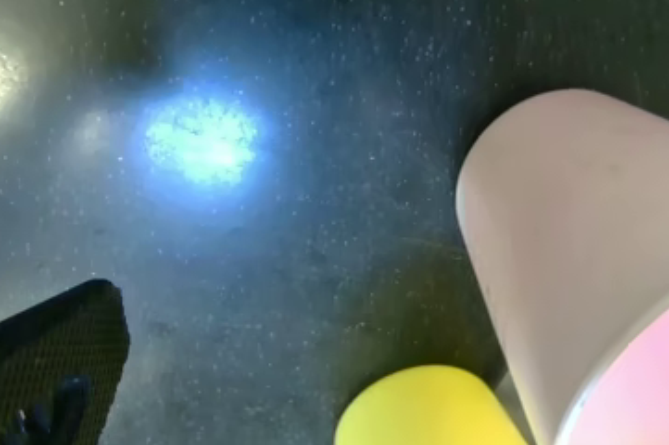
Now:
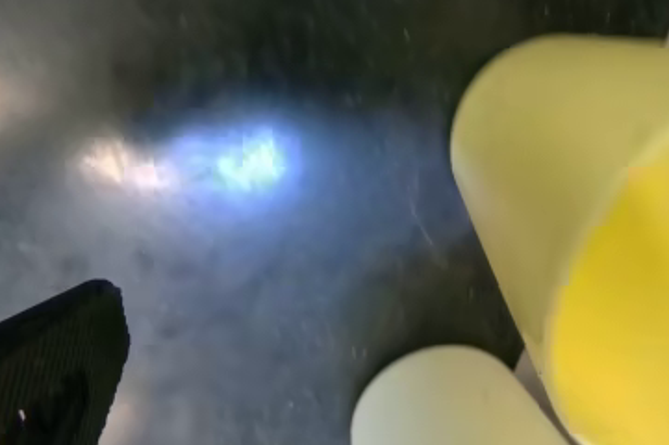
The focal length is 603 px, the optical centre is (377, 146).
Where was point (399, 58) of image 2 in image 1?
[290, 382]
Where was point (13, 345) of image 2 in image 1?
on the gripper
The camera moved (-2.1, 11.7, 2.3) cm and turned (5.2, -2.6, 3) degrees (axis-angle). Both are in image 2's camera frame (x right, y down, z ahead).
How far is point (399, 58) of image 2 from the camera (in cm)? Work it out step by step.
In image 1: (290, 382)
Lens distortion: small
Without the rotation = (290, 382) rotated by (-5.2, 2.6, -3) degrees = (329, 450)
Shift in y = 450 - 58 = 392 px
Pixels from centre = 450 - 146 = 304 px
Depth = (focal length × move down - pixels from centre × move ahead) / shift = (603 × 11.7 - 304 × 2.3) / 392 = (7055.1 - 699.2) / 392 = 6355.9 / 392 = 16.2 cm
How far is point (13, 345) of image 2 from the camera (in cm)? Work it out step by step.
In image 1: it moves with the camera, so can't triangulate
Estimated depth ≈ 8.0 cm
